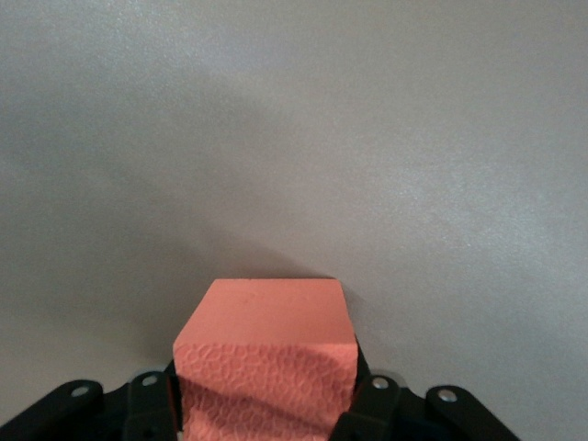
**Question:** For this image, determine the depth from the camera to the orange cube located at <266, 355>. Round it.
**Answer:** 4 in

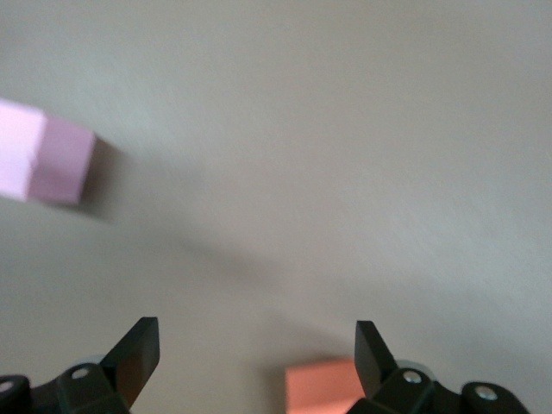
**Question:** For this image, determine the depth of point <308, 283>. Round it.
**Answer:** 11 in

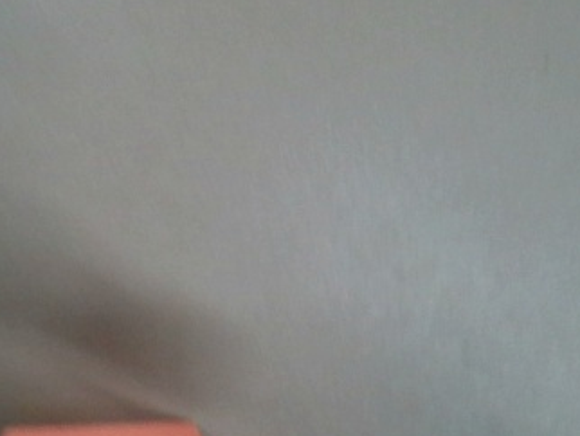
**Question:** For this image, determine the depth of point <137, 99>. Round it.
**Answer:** 8 in

